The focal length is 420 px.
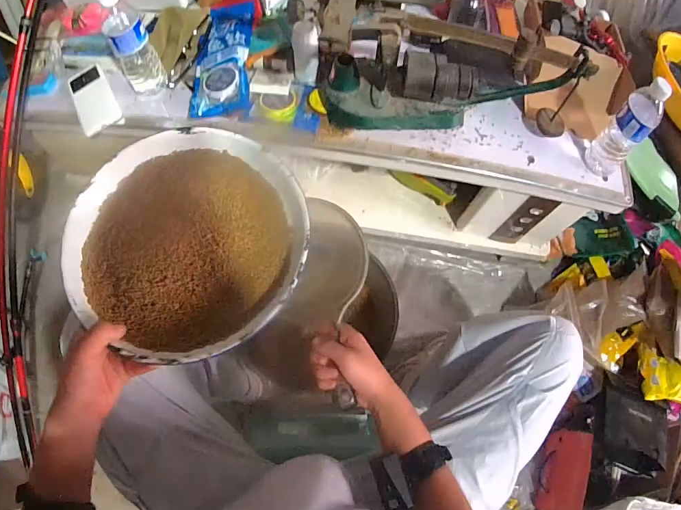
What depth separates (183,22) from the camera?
0.611m

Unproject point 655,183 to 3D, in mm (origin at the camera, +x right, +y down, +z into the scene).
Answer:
(681, -133, 696)

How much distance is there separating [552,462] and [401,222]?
69.0 cm

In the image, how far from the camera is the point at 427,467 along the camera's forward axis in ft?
1.380

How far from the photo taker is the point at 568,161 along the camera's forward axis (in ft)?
2.084

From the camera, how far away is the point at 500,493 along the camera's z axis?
1.546 ft

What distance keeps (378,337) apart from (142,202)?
58.2 centimetres

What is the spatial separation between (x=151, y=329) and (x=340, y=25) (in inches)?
15.29

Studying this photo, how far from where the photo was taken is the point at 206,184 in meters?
0.445

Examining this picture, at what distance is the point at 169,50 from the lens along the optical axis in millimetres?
621

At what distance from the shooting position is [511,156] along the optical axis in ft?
2.080

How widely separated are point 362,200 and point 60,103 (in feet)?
2.250

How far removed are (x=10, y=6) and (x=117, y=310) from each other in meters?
1.169

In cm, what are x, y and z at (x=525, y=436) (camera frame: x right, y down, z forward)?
(24.7, 23.5, 47.0)

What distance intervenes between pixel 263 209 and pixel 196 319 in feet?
0.456

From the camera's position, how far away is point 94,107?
0.611 metres

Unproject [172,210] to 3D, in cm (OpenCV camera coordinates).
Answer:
(-18.2, -4.8, 42.8)

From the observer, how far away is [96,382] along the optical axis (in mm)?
334
